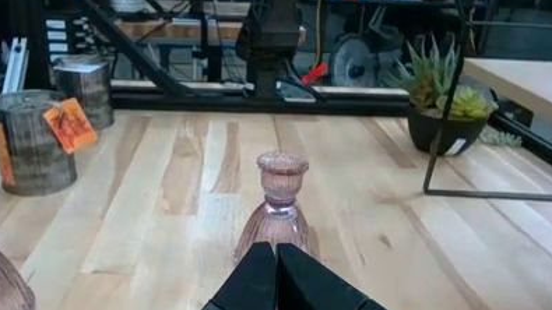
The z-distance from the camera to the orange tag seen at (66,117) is 450 millimeters.
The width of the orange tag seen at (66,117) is 34 millimeters.
